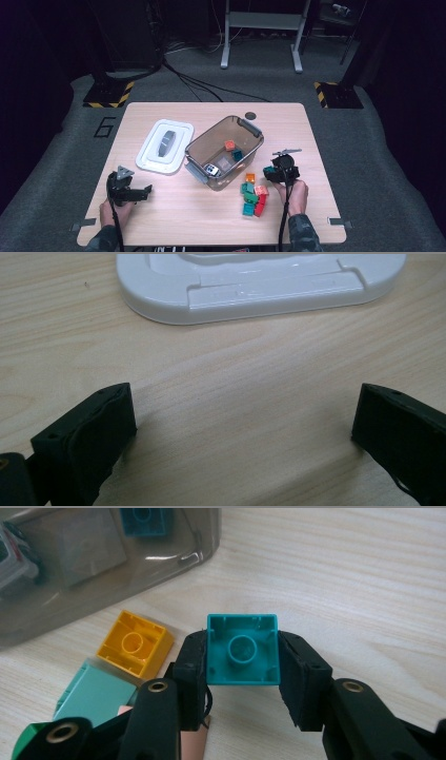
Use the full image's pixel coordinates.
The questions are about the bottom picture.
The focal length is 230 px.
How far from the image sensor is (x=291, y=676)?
0.08 metres

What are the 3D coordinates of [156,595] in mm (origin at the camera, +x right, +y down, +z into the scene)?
(-47, -28, 166)

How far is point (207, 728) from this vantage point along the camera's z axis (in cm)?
13.4

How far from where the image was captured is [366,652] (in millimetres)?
141

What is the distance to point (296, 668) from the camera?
79mm

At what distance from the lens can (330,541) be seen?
6.62 inches

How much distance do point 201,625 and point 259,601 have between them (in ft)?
0.14

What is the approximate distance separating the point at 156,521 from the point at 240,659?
129mm

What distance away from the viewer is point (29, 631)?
164mm

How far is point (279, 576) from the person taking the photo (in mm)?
162

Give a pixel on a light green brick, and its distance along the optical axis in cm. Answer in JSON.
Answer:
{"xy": [95, 694], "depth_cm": 12.2}

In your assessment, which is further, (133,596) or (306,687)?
(133,596)

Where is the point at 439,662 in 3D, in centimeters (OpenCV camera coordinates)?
(13.0, 1.6, 13.5)

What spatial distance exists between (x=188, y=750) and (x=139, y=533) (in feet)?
0.50

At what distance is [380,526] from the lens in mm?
169

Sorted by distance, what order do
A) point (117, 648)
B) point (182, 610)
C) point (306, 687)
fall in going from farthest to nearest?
1. point (182, 610)
2. point (117, 648)
3. point (306, 687)

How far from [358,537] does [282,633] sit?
12.3 cm

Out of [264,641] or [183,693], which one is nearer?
[183,693]

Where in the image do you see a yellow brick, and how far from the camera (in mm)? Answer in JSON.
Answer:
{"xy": [133, 644], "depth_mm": 138}

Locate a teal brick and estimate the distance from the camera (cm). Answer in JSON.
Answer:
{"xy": [242, 650], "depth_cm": 10.0}
